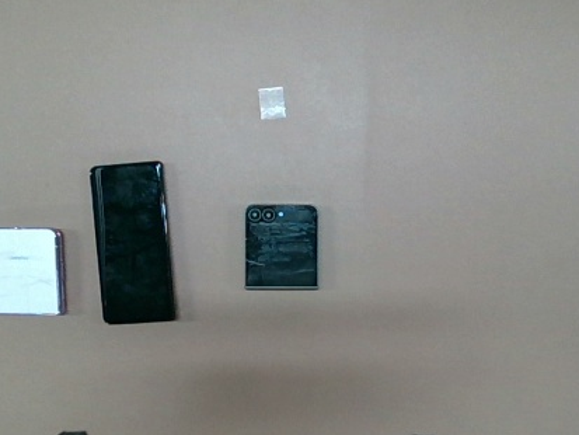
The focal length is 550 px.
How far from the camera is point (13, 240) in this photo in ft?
1.726

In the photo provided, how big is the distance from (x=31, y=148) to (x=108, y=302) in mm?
171

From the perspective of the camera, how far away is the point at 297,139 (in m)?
0.535

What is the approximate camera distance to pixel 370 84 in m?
0.533

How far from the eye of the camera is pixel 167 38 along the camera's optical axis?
1.745 ft

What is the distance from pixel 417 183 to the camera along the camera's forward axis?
536 mm

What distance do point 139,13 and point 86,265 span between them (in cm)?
25.3

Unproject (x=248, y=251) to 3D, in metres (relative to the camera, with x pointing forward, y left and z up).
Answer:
(0.532, 0.040, -0.034)

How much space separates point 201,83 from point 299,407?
337 millimetres

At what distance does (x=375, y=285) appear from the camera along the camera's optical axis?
0.540 meters

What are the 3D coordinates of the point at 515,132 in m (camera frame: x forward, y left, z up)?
(0.533, -0.220, 0.082)

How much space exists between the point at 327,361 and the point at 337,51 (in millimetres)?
305

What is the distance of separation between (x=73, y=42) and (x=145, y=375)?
1.104 feet

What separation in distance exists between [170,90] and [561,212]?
40.2 centimetres

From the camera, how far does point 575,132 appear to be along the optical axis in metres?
0.533

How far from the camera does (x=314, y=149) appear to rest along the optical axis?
0.535 m

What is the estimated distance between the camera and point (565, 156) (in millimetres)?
534

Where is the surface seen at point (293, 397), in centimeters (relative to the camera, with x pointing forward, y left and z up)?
(54.4, -0.4, -18.3)
